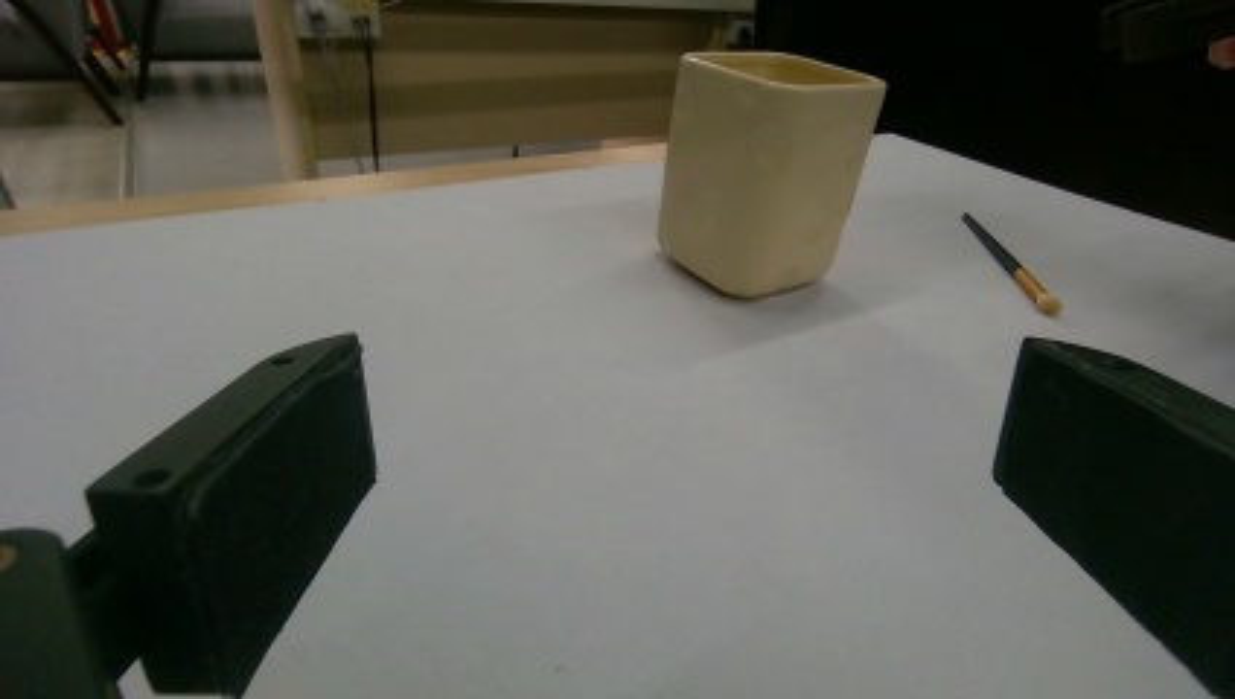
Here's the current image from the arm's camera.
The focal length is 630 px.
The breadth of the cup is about 0.102 meters.
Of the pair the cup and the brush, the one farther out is the brush.
